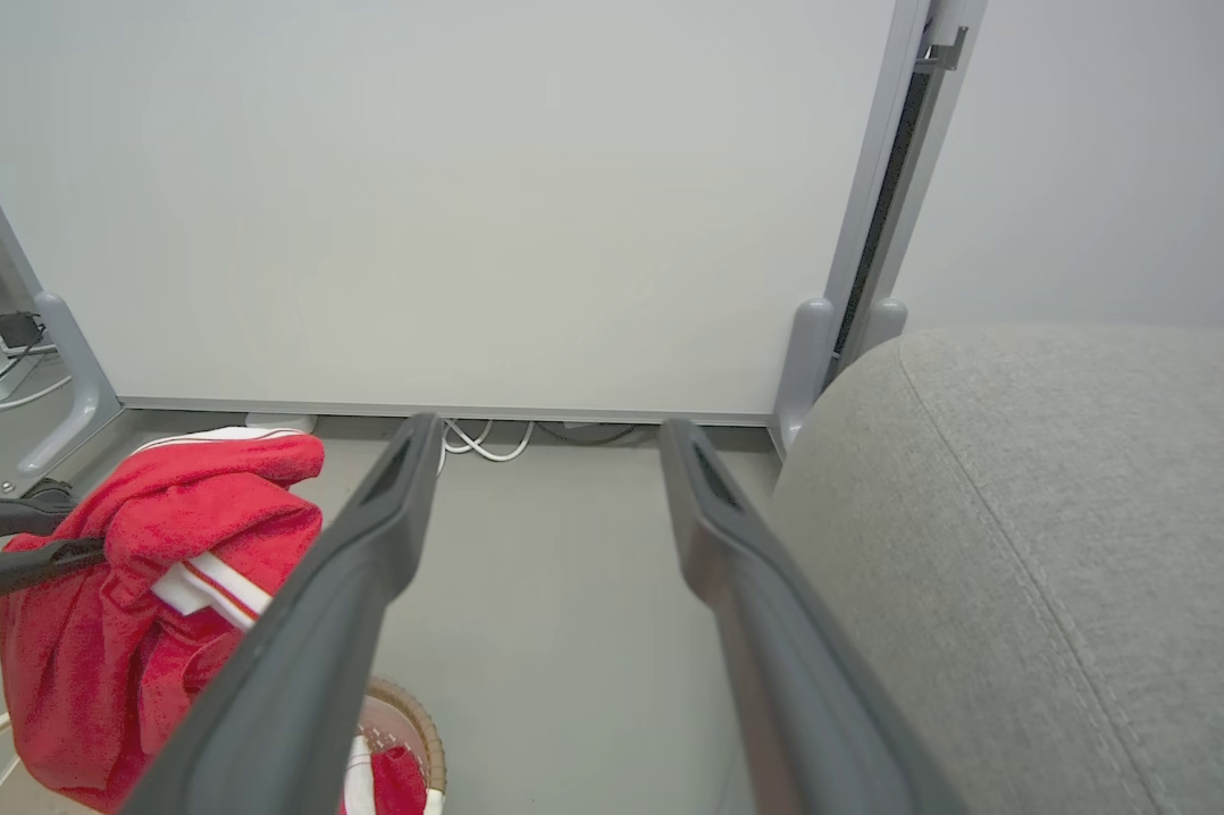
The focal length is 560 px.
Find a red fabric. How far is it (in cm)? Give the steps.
Position in the image: (108, 660)
Endpoints: (14, 744), (234, 440)
Apparent size = sqrt((234 - 14)^2 + (744 - 440)^2) = 375 px
Actual size ≈ 16.3 cm
Depth = focal length * actual size / apparent size = 560 * 16.3 / 375 = 24.3 cm
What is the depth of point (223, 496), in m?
0.246
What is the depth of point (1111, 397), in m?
0.263
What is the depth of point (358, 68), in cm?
52.8
